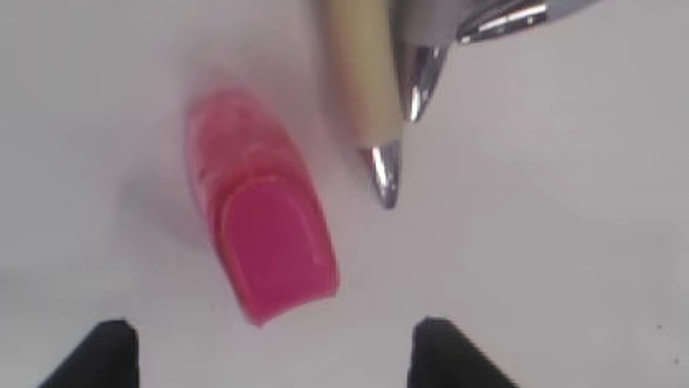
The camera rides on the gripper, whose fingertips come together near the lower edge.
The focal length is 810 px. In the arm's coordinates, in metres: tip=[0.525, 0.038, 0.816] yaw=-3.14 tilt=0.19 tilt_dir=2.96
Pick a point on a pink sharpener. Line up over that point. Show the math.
Pink sharpener: at (251, 180)
Going straight down, the gripper lands at: (257, 313)
Offset right in the image ~ -0.001 m
Offset up in the image ~ 0.024 m
Image right, in the arm's axes = (cos(yaw), sin(yaw)) = (cos(-3.14), sin(-3.14)) = (-1.000, -0.002)
Image up, in the arm's axes = (-sin(yaw), cos(yaw)) = (0.002, -1.000)
Move = offset right * image right + offset up * image up = -0.001 * (-1.000, -0.002) + 0.024 * (0.002, -1.000) = (0.001, -0.024) m
Target = tip + move = (0.525, 0.038) + (0.001, -0.024) = (0.526, 0.014) m
Length of the move = sqrt(0.001**2 + (-0.024)**2) = 0.024 m
Already lined up (within 0.02 m)? 0.024 >= 0.02, so no
